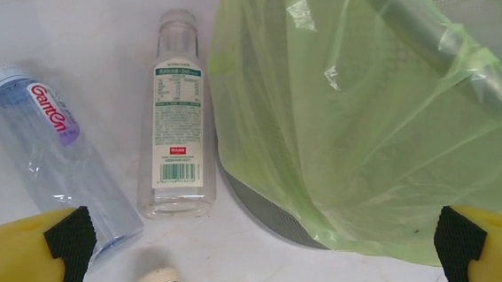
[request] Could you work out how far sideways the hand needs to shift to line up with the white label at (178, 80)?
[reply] Left: 0.070 metres
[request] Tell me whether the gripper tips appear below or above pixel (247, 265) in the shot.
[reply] Above
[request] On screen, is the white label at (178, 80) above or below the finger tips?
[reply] Above
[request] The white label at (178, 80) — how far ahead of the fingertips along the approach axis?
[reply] 0.207 metres
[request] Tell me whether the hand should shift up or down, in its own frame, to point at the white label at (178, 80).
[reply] Down
